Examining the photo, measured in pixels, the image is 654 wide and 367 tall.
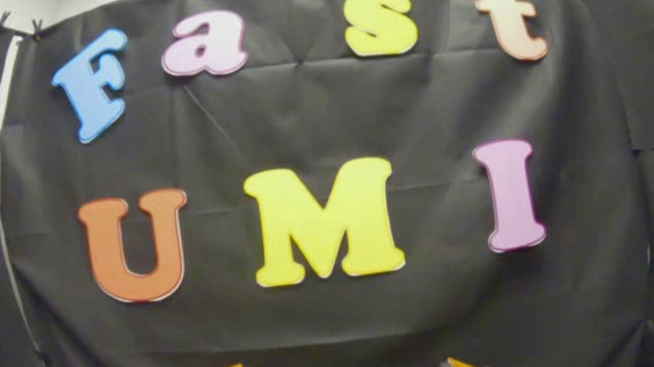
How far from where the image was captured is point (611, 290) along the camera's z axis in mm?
782

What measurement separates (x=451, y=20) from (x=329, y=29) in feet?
1.123

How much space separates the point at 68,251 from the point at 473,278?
41.84 inches

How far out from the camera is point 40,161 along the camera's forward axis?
0.868 m

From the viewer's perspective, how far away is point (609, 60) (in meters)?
0.881

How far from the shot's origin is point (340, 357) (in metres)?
0.788

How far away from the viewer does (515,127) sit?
2.826 ft

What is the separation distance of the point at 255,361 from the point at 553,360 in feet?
2.625

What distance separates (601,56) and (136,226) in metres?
1.475

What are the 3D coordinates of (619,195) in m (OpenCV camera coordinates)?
(0.833, 0.009, 0.827)

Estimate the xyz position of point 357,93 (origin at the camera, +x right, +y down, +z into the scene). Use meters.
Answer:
(0.072, -0.255, 0.888)

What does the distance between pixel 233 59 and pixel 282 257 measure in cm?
59.4

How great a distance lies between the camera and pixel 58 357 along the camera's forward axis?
0.763m

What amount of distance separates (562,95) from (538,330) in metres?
0.738

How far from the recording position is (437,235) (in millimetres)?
845

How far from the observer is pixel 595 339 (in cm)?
76.7

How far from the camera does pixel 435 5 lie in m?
0.929

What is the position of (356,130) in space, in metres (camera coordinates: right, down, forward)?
(0.069, -0.147, 0.885)
